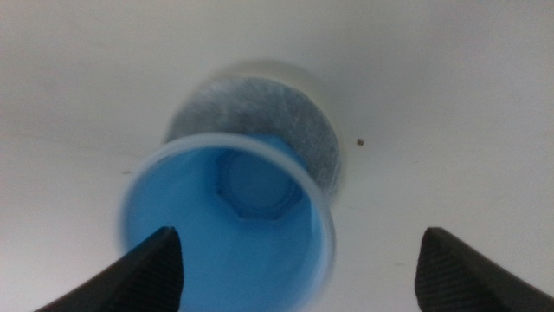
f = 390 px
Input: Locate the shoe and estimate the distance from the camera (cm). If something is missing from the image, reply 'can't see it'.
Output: can't see it
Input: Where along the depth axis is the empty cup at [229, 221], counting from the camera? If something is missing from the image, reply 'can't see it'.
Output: 19.8 centimeters
